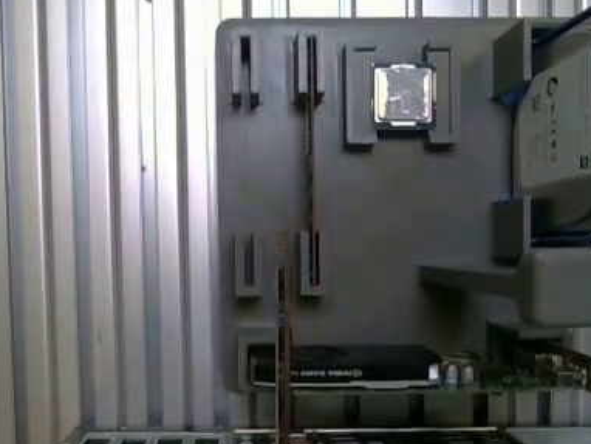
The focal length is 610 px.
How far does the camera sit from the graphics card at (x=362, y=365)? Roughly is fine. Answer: From where the picture was taken, the graphics card at (x=362, y=365) is about 29 centimetres away.
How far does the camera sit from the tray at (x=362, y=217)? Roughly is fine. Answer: From where the picture was taken, the tray at (x=362, y=217) is about 36 centimetres away.
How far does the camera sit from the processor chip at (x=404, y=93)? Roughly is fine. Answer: From where the picture was taken, the processor chip at (x=404, y=93) is about 34 centimetres away.
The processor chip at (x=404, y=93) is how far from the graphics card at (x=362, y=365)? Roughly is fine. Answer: Measured in 3D, the distance from the graphics card at (x=362, y=365) to the processor chip at (x=404, y=93) is 16 centimetres.
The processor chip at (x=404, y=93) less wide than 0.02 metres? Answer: no
